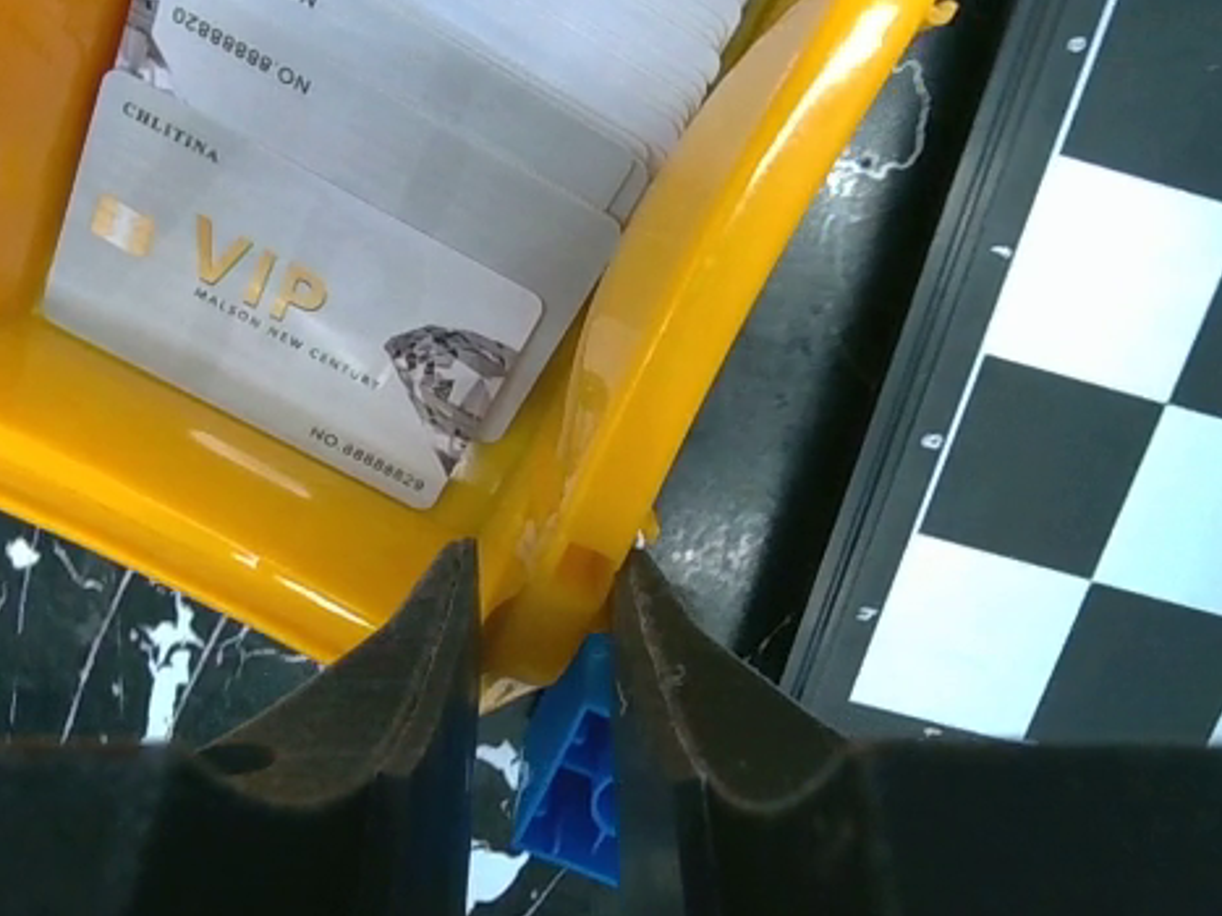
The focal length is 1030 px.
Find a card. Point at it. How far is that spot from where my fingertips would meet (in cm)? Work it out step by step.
Where the fingertips would meet: at (548, 571), depth ~ 14.9 cm
Card: at (210, 265), depth ~ 18.8 cm
Forward = object depth - fingertip depth = 18.8 - 14.9 = 3.9 cm
Right of the fingertips ~ -6.2 cm
Down from the fingertips ~ -5.1 cm
Straight-line distance = sqrt(forward**2 + right**2 + down**2) = sqrt(3.9**2 + (-6.2)**2 + (-5.1)**2) = 8.9 cm
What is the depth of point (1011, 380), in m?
0.184
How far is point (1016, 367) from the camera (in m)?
0.184
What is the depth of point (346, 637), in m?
0.173
